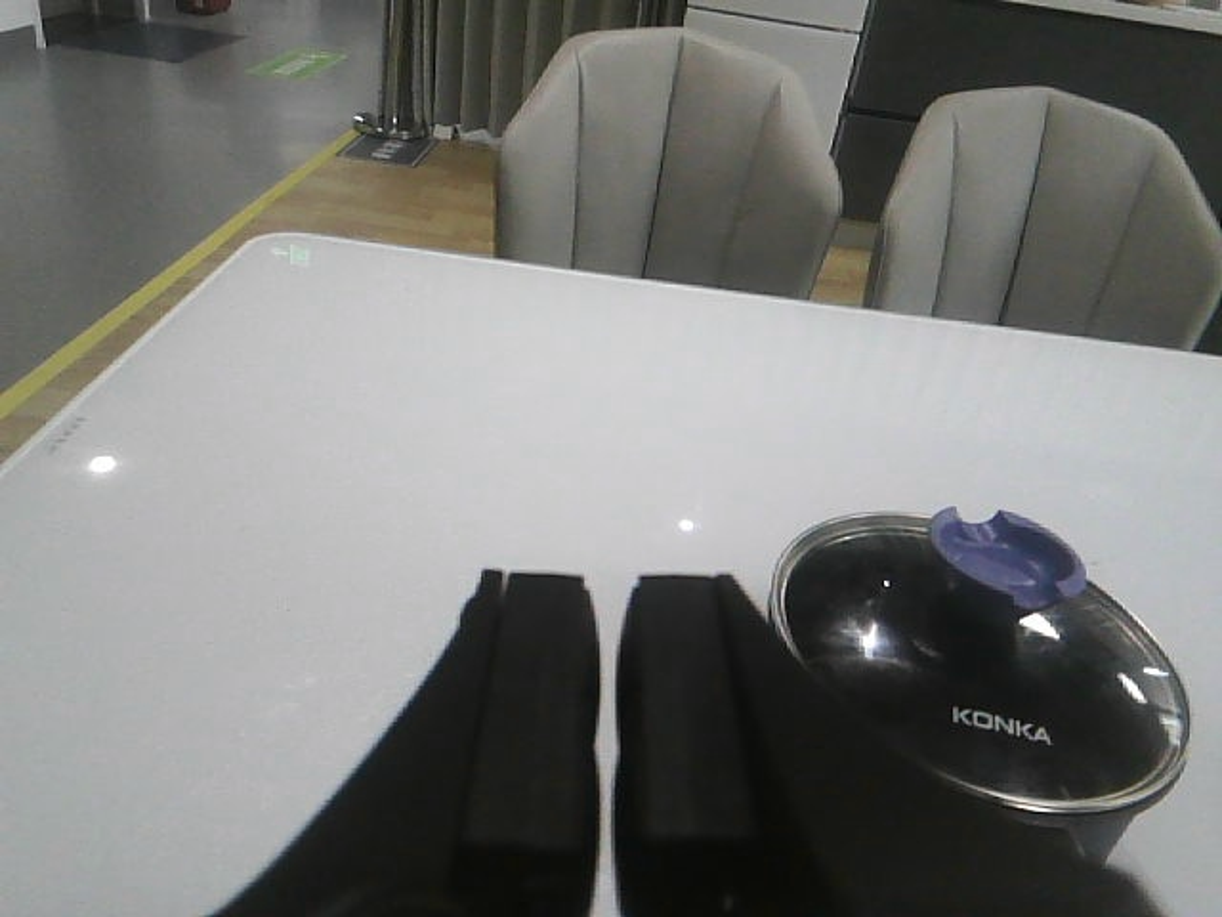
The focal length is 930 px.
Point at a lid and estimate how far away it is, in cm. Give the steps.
Location: (965, 635)
Opposite edges: (842, 520), (1151, 801)
Size in the image = √((1151 - 842)² + (801 - 520)²) = 418 px
True size ≈ 17.3 cm
Depth = focal length · true size / size in the image = 930 · 17.3 / 418 = 38.5 cm
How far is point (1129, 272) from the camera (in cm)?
132.8
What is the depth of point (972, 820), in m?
0.069
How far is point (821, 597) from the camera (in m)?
0.424
